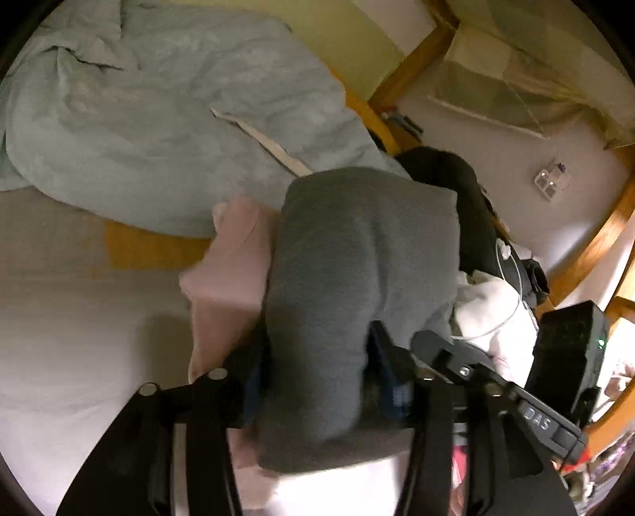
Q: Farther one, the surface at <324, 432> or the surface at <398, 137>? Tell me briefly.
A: The surface at <398, 137>, I'd say.
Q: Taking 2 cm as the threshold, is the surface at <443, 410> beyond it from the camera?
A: Yep
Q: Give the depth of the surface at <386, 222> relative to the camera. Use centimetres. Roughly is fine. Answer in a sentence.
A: It's 11 cm away.
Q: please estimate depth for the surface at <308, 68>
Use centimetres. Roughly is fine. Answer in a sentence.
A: The depth is 40 cm.
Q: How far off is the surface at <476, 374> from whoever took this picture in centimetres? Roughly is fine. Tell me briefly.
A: Around 10 cm.
